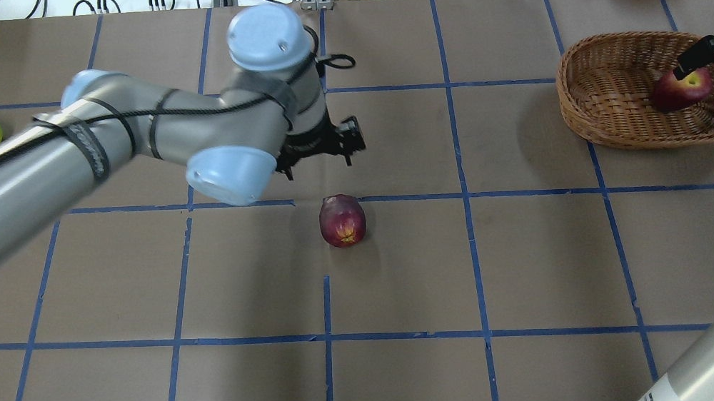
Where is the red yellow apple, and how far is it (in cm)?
(671, 93), 86.6 cm
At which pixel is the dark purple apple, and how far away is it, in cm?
(343, 221), 79.0 cm
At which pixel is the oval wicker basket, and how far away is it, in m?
(607, 83), 0.937 m
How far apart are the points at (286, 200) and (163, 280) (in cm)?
25.1
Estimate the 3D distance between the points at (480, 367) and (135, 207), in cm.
64.1
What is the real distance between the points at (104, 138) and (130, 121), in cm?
3.7
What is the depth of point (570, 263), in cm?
81.2
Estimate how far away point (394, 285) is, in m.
0.81
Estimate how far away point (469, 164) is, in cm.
90.1
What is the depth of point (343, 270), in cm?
83.0
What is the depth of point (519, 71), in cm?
97.7
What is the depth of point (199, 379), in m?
0.77
